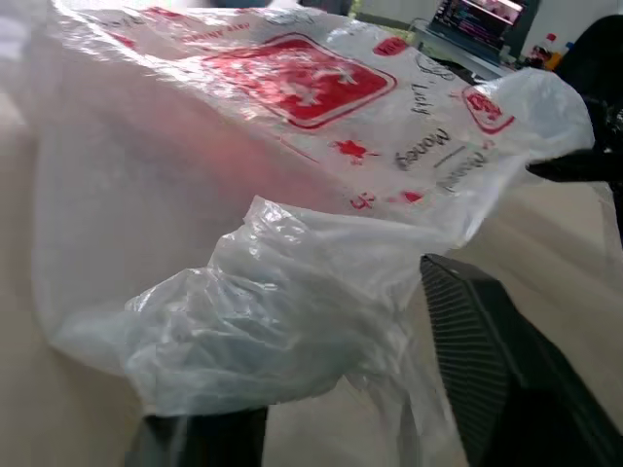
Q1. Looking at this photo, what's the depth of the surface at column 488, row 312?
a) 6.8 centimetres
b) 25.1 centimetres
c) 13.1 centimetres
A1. a

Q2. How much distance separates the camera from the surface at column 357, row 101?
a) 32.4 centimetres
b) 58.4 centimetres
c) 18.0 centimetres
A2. c

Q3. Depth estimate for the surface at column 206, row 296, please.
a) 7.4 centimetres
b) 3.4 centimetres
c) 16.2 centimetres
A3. a

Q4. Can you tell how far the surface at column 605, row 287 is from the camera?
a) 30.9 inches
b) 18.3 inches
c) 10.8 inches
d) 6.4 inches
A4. c

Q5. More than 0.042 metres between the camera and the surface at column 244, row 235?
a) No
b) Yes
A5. b

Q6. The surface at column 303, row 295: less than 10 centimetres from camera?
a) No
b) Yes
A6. b

